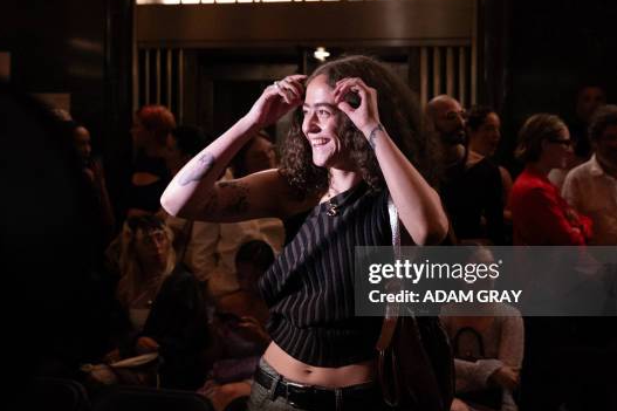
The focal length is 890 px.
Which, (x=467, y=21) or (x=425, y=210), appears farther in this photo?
(x=467, y=21)

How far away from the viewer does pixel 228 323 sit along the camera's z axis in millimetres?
3245

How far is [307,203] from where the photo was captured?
1.70m

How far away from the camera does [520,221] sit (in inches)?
132

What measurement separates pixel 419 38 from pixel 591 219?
8.65ft

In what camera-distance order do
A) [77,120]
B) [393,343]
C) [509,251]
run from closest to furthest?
1. [393,343]
2. [509,251]
3. [77,120]

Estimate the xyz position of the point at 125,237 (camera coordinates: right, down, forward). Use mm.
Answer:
(-764, 132, 3712)

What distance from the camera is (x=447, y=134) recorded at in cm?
325

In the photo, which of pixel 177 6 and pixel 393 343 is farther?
pixel 177 6

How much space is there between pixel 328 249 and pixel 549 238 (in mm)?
1918

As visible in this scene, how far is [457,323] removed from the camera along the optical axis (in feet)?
9.52

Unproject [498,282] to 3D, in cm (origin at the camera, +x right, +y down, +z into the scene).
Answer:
(66, 27, 312)

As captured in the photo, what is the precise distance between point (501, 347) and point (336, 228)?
1515 millimetres

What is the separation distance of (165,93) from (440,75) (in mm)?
1890

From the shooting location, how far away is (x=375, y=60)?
5.60ft

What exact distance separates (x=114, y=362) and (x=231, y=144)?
6.20ft

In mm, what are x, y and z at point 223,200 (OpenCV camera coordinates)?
(-164, -9, 1703)

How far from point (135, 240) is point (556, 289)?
5.49 ft

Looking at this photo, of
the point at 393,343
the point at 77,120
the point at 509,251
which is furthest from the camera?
the point at 77,120

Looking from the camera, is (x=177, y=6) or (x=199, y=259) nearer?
(x=199, y=259)

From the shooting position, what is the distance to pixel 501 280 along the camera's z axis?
3.15 m

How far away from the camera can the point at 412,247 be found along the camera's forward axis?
159cm

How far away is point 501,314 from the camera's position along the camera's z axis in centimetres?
293
